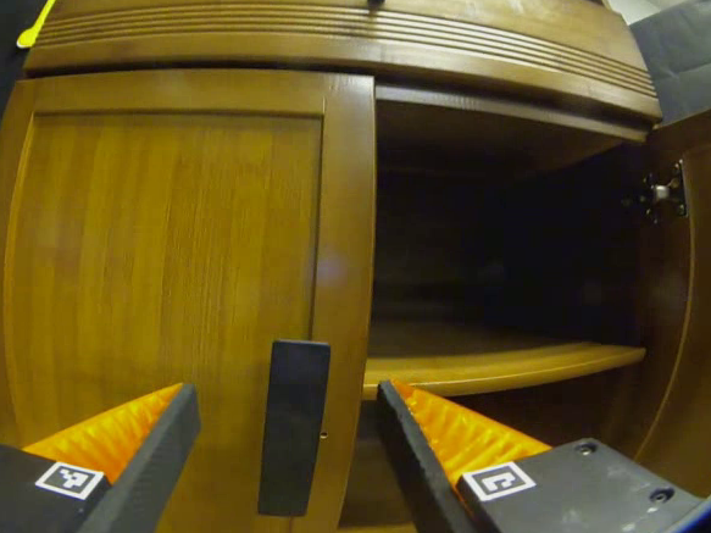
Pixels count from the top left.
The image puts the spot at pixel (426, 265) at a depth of 58.9 cm.
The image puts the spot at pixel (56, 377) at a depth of 20.2 cm.
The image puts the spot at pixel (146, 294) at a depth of 21.4 cm.
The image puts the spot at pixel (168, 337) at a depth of 21.6 cm.
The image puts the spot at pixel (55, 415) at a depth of 20.1 cm.
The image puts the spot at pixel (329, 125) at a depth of 22.6 cm.
